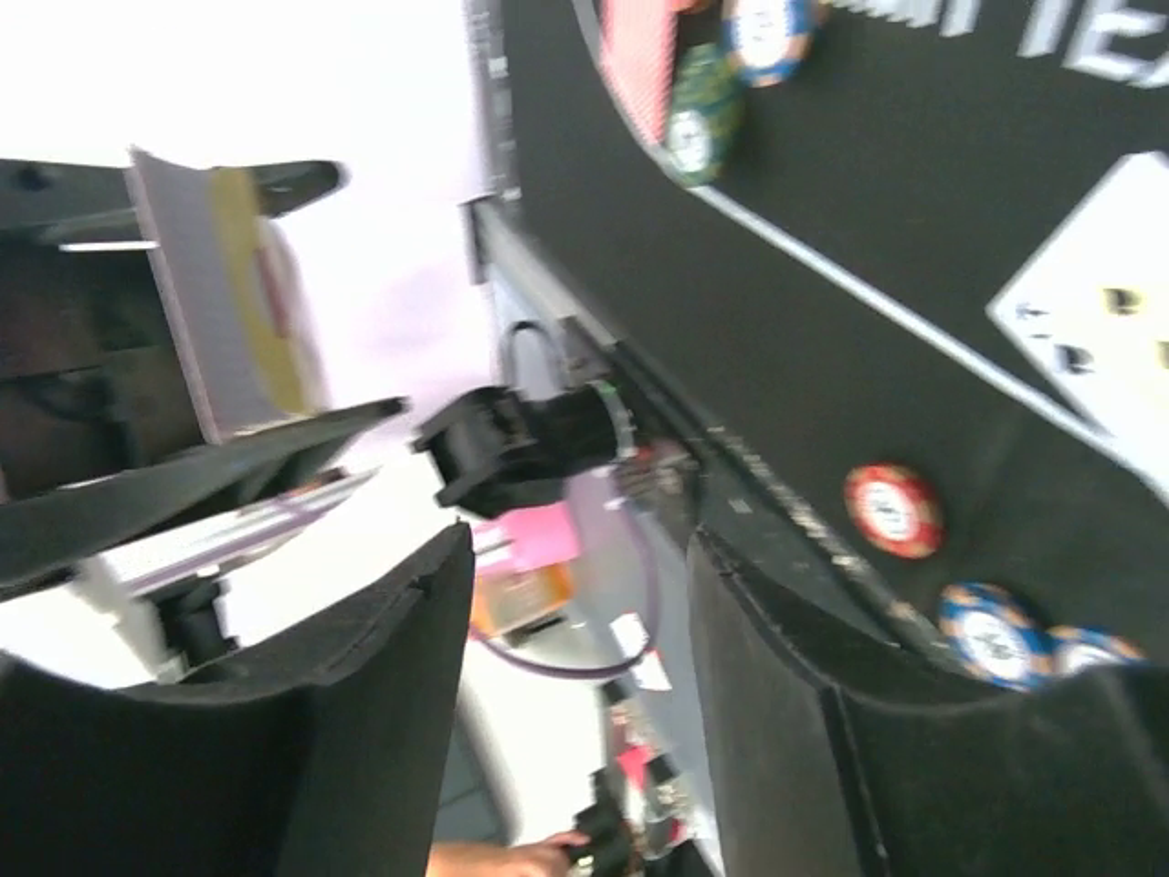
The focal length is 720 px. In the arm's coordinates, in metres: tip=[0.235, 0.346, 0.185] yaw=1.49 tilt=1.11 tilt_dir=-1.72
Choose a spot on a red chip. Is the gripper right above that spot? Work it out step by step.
Red chip: pixel (890, 503)
Where the gripper would land: (1111, 327)
Offset right in the picture ≈ -0.032 m
Offset up in the picture ≈ -0.106 m
Picture right, in the arm's axes = (cos(yaw), sin(yaw)) = (cos(1.49), sin(1.49)) = (0.081, 0.997)
Picture up, in the arm's axes = (-sin(yaw), cos(yaw)) = (-0.997, 0.081)
Move = offset right * picture right + offset up * picture up = -0.032 * (0.081, 0.997) + (-0.106) * (-0.997, 0.081) = (0.103, -0.040) m
Goal = tip + move = (0.235, 0.346) + (0.103, -0.040) = (0.338, 0.306) m
Distance to move = sqrt(0.103^2 + (-0.040)^2) = 0.110 m
Lined up (within 0.02 m)? 0.110 >= 0.02, so no
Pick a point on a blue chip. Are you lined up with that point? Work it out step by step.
Blue chip: pixel (1000, 647)
Where the gripper would land: (1111, 327)
Offset right in the picture ≈ 0.033 m (measured parallel to the ground, though from here the point appears left of the landing spot)
Offset up in the picture ≈ -0.122 m
Picture right, in the arm's axes = (cos(yaw), sin(yaw)) = (cos(1.49), sin(1.49)) = (0.081, 0.997)
Picture up, in the arm's axes = (-sin(yaw), cos(yaw)) = (-0.997, 0.081)
Move = offset right * picture right + offset up * picture up = 0.033 * (0.081, 0.997) + (-0.122) * (-0.997, 0.081) = (0.124, 0.023) m
Goal = tip + move = (0.235, 0.346) + (0.124, 0.023) = (0.359, 0.369) m
Distance to move = sqrt(0.124^2 + 0.023^2) = 0.126 m
Lined up (within 0.02 m)? 0.126 >= 0.02, so no
